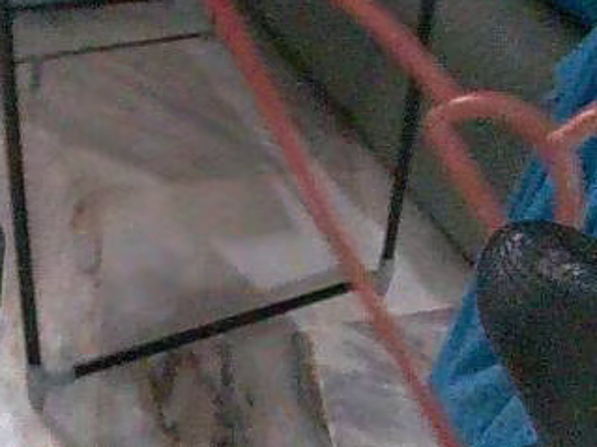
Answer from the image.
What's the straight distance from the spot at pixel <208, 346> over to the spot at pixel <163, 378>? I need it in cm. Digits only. 7.9
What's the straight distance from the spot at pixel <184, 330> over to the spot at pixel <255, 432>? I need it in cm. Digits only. 15.9
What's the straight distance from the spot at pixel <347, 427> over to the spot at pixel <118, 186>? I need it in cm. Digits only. 46.6
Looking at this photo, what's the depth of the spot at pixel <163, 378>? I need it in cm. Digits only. 93.2
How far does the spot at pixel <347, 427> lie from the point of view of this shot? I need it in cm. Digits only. 98.6
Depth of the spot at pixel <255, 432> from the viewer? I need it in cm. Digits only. 93.4
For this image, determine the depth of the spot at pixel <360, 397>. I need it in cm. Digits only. 102.2
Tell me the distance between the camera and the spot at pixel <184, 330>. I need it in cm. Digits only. 98.7
